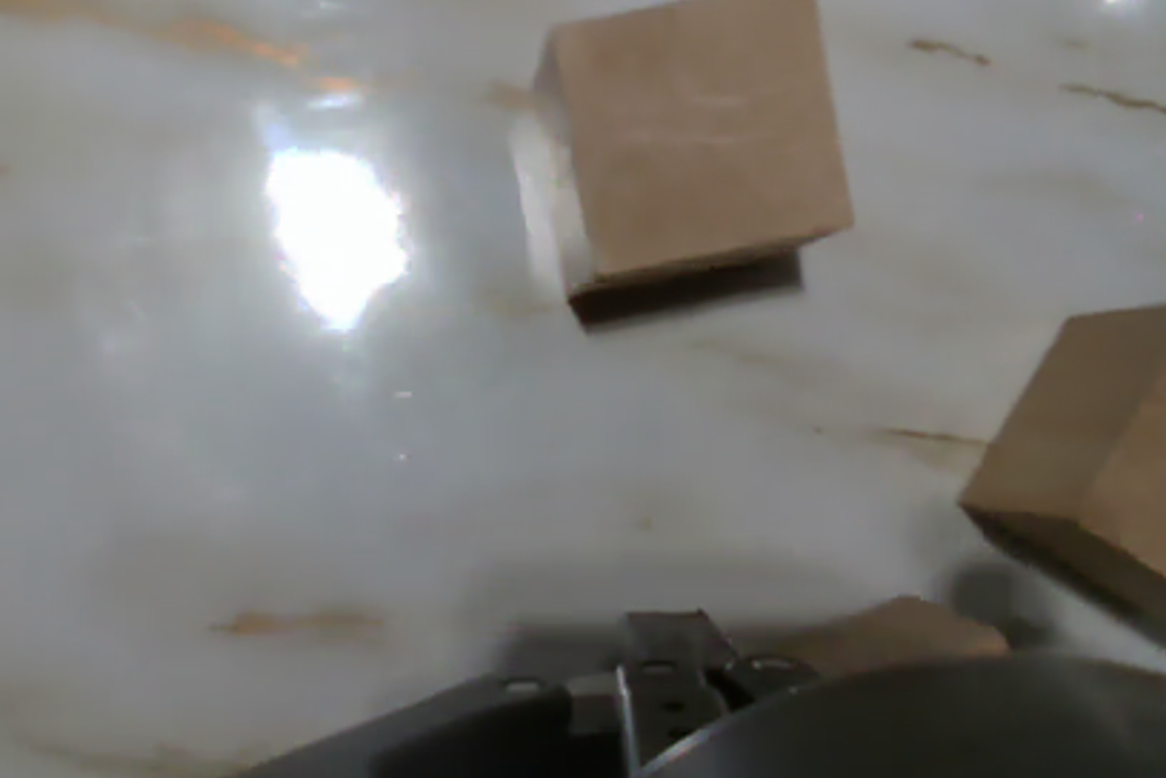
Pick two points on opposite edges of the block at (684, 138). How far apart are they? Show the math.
Real span ≈ 5.8 cm
Edges: (660, 7), (708, 266)
Span in the image = √((708 - 660)² + (266 - 7)²) = 263 px
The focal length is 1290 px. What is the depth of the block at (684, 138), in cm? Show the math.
Distance = focal length × real span / span in the image = 1290 × 5.8 / 263 = 28.4 cm
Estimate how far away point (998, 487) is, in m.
0.325
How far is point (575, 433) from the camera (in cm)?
34.0
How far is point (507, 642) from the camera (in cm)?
33.6
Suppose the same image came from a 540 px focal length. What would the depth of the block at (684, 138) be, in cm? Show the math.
Distance = focal length × real span / span in the image = 540 × 5.8 / 263 = 11.9 cm
